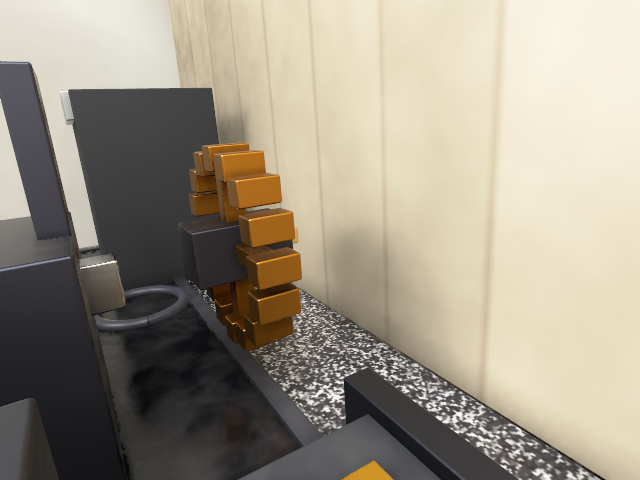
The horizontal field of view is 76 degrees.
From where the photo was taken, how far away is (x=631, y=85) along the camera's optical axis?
0.750 feet

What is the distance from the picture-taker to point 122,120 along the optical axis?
59.6 centimetres

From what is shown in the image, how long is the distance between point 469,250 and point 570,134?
121mm

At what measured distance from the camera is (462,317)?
370mm

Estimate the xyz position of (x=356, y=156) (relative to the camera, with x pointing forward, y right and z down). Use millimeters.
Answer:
(460, 41, -94)

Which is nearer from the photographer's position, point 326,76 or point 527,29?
point 527,29

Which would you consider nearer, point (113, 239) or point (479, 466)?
point (479, 466)

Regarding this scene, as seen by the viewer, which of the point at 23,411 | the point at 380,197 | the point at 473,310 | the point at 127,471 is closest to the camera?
the point at 23,411

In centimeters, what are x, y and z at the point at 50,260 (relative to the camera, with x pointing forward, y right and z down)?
(22.4, -14.8, 1.1)

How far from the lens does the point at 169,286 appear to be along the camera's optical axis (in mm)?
634

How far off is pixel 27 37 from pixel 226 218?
1.070m

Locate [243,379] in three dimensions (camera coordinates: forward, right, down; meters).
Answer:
(0.401, -0.075, 0.137)

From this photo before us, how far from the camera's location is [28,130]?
25.5cm

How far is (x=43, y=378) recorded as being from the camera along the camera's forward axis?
234 mm

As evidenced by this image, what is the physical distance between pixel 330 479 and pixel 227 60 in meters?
0.700

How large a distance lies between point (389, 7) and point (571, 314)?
30.1 cm

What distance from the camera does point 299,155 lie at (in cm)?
57.3

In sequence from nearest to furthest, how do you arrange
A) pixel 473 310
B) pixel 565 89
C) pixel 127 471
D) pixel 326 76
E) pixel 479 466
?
pixel 479 466 < pixel 565 89 < pixel 127 471 < pixel 473 310 < pixel 326 76

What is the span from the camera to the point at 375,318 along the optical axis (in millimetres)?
490

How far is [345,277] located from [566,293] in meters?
0.283

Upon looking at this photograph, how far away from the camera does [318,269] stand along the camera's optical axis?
59.0cm

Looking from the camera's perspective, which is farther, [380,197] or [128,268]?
[128,268]

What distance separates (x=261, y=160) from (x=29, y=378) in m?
0.208
